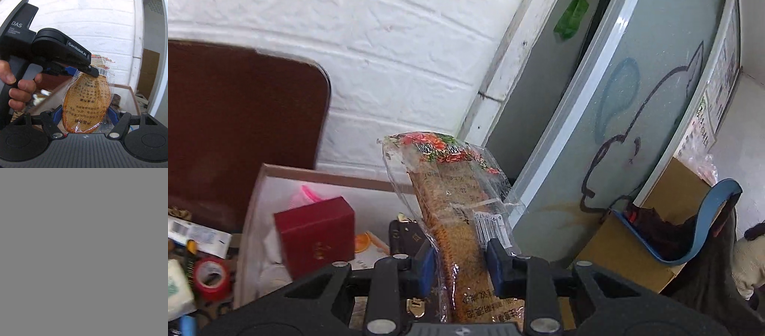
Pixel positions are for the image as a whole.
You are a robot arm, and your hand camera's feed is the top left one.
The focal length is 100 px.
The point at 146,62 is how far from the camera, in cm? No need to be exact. ~109 centimetres
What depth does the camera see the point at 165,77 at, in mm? ~346 millimetres
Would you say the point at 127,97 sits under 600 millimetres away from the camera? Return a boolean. true
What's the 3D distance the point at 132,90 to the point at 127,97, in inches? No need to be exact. ~2 inches
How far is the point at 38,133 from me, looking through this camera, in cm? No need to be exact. ~5 centimetres
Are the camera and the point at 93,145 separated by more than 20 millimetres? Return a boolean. true
